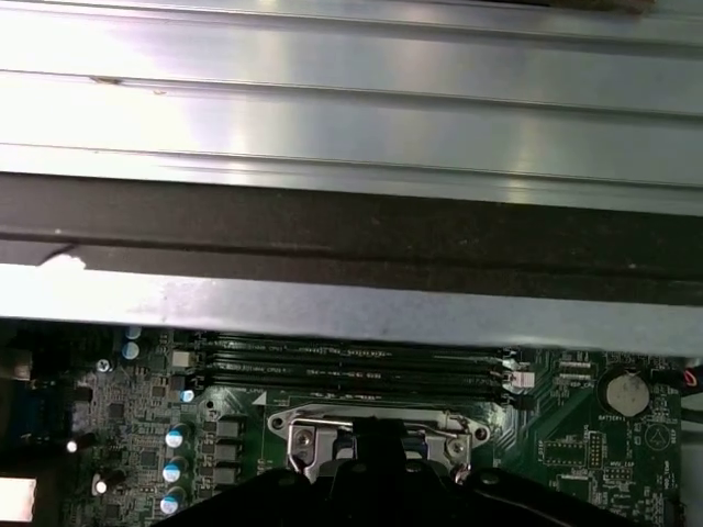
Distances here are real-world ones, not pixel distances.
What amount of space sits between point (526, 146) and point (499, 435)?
0.152 metres

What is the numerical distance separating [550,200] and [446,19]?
0.116 metres

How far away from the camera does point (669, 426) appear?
204 millimetres

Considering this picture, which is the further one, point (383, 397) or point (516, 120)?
point (516, 120)

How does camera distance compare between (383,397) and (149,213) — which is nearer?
(149,213)

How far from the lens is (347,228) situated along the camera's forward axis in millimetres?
55

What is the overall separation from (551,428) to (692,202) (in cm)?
15.4

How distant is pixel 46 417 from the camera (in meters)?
0.195

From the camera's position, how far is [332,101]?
238 millimetres

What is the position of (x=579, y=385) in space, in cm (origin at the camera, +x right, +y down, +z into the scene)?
(10.8, 5.5, 20.4)

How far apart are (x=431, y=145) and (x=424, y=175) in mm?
16

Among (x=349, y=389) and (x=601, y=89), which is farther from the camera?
(x=601, y=89)

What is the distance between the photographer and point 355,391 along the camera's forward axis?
0.200 metres

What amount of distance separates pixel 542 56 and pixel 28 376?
0.294 meters

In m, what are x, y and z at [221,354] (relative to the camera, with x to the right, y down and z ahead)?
(-0.060, 0.039, 0.199)

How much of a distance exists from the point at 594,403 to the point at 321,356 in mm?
131

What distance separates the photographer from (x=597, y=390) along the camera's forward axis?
0.204 m

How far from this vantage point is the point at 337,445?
0.192 meters

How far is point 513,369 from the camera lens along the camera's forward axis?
7.48 inches

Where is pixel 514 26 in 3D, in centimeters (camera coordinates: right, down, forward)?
(9.0, -13.4, 23.8)

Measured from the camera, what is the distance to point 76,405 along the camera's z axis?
19.9 cm

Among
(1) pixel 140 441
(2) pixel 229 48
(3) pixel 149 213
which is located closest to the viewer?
(3) pixel 149 213

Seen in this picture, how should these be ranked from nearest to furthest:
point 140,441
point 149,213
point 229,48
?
1. point 149,213
2. point 140,441
3. point 229,48
